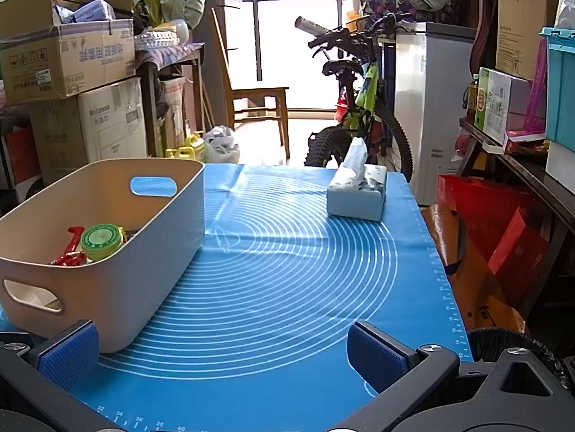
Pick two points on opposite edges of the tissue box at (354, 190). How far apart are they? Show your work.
Actual size ≈ 9.0 cm
Edges: (328, 188), (384, 194)
Size in the image = √((384 - 328)² + (194 - 188)²) = 56 px
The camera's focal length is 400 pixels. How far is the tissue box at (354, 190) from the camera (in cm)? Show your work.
Depth = focal length × actual size / size in the image = 400 × 9.0 / 56 = 64.3 cm
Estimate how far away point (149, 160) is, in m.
0.581
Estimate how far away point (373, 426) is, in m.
0.061
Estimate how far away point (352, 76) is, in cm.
110.5
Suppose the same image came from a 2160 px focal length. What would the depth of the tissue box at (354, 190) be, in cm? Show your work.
Depth = focal length × actual size / size in the image = 2160 × 9.0 / 56 = 347.1 cm
